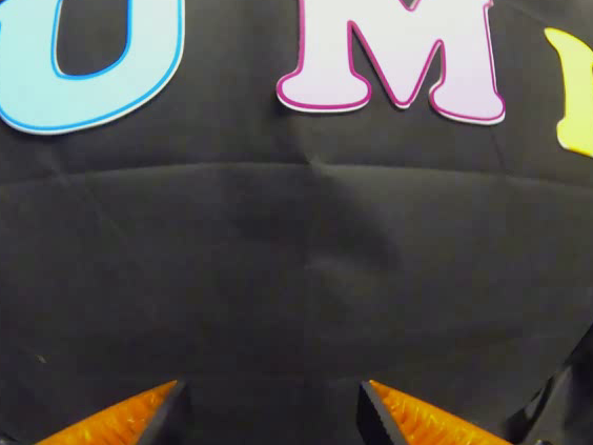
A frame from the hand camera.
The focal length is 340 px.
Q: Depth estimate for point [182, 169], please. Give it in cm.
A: Around 39.1 centimetres.
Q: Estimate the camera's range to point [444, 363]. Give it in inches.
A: I'd say 22.3 inches.
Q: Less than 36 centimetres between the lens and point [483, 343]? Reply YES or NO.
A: NO
